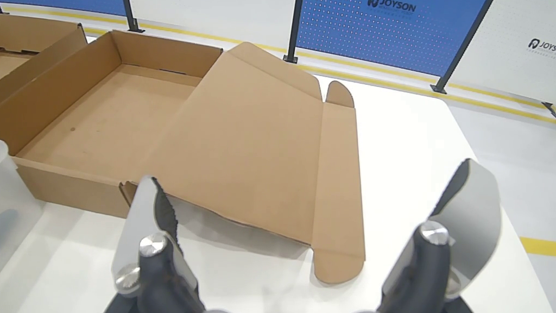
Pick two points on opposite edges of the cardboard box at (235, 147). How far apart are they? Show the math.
Actual size ≈ 48.6 cm
Edge pixels: (25, 86), (360, 184)
Size in the image = √((360 - 25)² + (184 - 86)²) = 349 px
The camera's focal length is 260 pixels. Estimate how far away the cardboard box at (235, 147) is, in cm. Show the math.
Depth = focal length × actual size / size in the image = 260 × 48.6 / 349 = 36.2 cm
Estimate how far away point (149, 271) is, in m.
0.074
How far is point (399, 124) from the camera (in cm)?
50.8
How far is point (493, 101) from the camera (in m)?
2.533
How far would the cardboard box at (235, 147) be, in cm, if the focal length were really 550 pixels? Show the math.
Depth = focal length × actual size / size in the image = 550 × 48.6 / 349 = 76.6 cm
